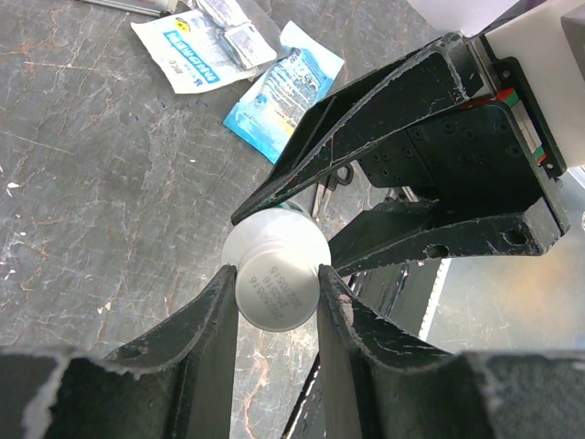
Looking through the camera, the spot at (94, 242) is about 345 millimetres away.
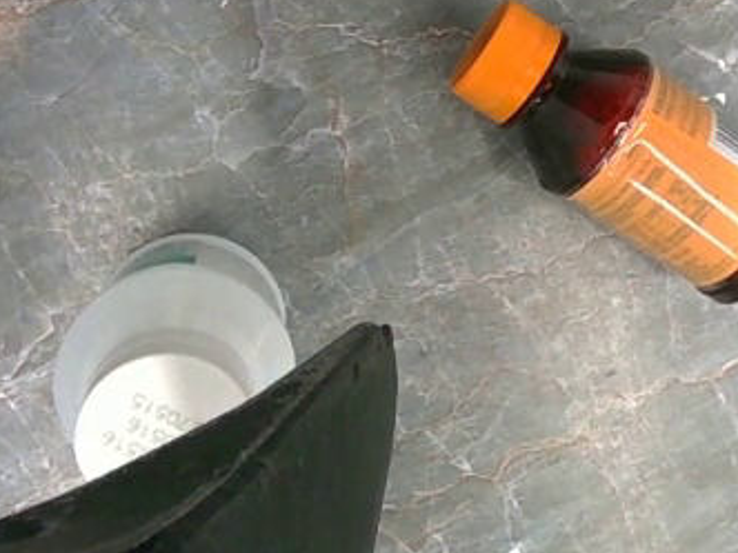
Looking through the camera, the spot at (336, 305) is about 275 millimetres away.
